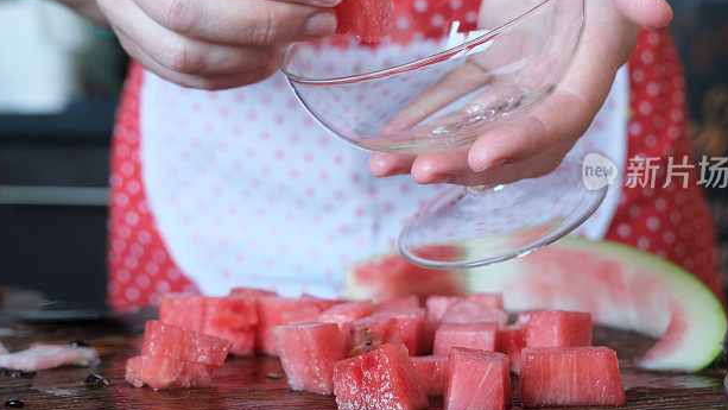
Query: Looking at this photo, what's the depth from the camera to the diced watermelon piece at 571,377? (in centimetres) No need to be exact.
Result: 54
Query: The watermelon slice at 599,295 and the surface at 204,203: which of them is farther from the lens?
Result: surface at 204,203
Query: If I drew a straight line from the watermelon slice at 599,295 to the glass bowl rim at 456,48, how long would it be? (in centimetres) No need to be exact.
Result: 22
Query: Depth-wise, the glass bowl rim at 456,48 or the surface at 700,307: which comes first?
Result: glass bowl rim at 456,48
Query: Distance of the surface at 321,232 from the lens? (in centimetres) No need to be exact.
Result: 81
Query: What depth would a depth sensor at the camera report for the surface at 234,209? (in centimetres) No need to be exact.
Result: 83
